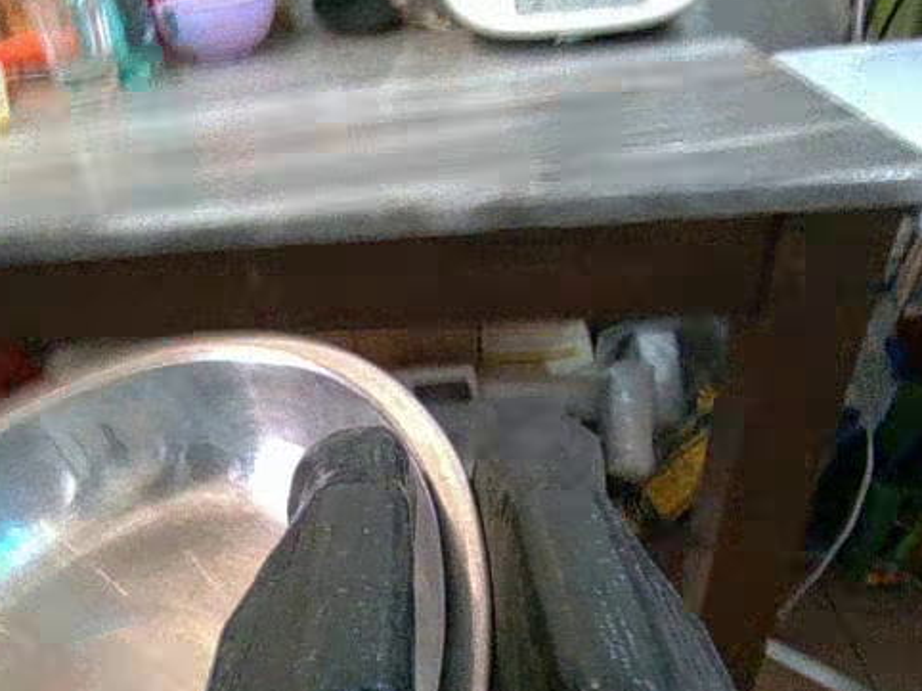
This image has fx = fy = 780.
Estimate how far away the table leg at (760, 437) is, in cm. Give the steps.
Real size ≈ 7.2 cm
Endpoints: (714, 425), (822, 454)
Size in the image = √((822 - 714)² + (454 - 425)²) = 112 px
Depth = focal length × real size / size in the image = 780 × 7.2 / 112 = 50.1 cm
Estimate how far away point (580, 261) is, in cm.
44.9
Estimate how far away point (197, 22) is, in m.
0.82
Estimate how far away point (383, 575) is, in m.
0.07
